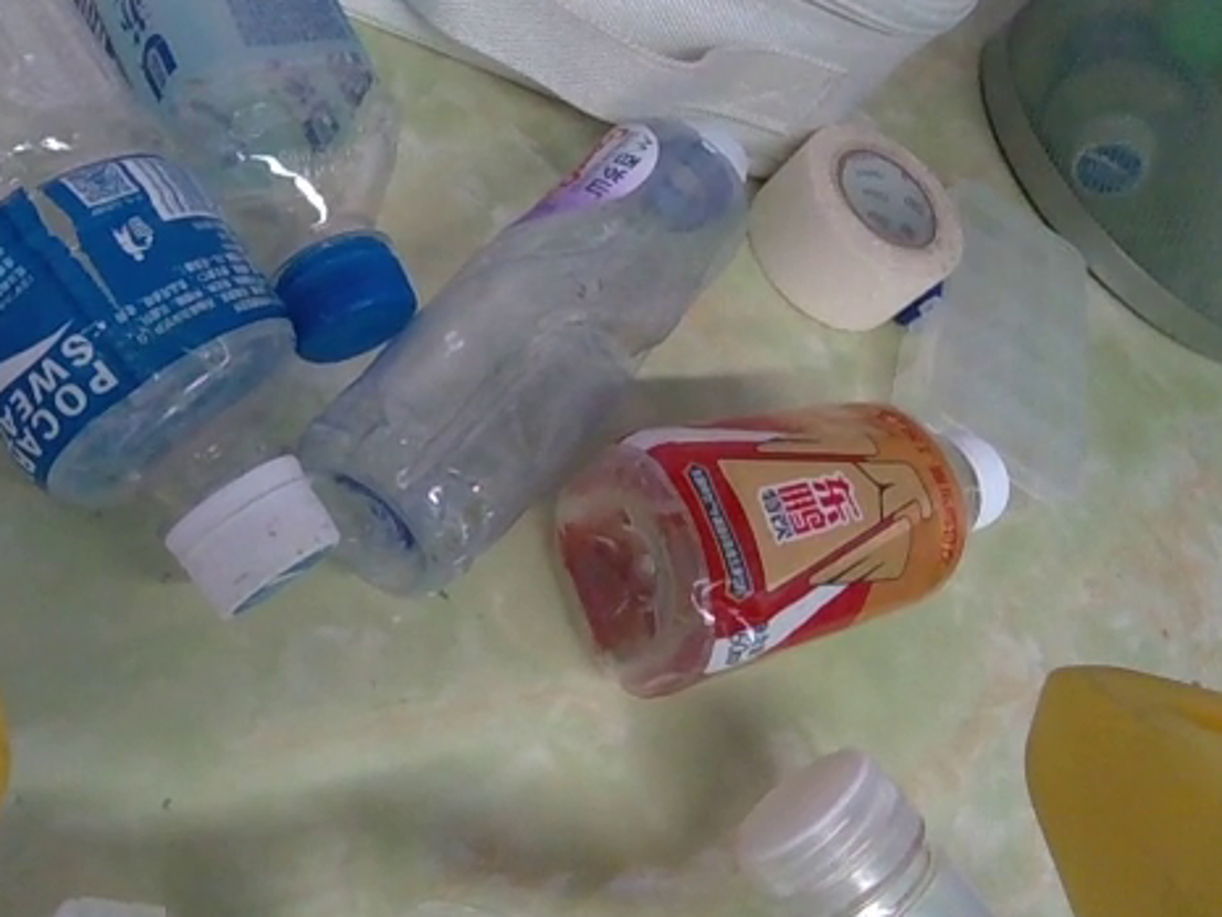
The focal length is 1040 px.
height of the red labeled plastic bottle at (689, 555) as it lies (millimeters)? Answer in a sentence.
It stands 58 mm high.
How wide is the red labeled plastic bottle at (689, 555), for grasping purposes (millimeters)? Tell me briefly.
roughly 53 mm
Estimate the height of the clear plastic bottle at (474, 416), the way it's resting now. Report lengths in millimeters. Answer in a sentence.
I'd say 54 mm.
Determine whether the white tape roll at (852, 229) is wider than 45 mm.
Yes
